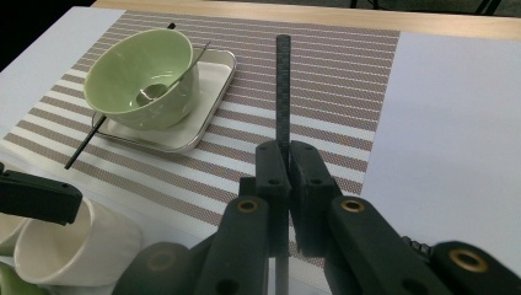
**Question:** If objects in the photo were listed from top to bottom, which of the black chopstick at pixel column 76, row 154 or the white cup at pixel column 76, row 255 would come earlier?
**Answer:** the black chopstick

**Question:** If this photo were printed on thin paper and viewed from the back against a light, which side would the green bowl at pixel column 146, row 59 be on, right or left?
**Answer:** right

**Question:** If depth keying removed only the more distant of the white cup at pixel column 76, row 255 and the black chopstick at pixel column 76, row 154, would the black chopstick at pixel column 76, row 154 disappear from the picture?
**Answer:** yes

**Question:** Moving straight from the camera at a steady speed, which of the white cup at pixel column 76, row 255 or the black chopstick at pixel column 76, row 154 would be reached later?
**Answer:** the black chopstick

